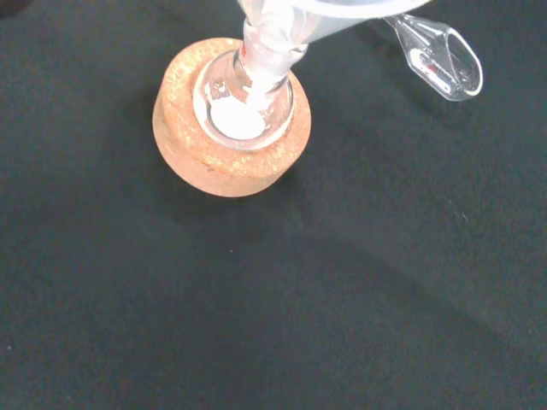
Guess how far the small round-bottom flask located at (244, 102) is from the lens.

242 mm.

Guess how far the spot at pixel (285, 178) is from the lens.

292 mm.

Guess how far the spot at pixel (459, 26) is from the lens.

392 mm.

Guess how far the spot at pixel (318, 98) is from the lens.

319 mm.

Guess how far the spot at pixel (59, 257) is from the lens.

234 mm.

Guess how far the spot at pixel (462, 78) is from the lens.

358 mm.

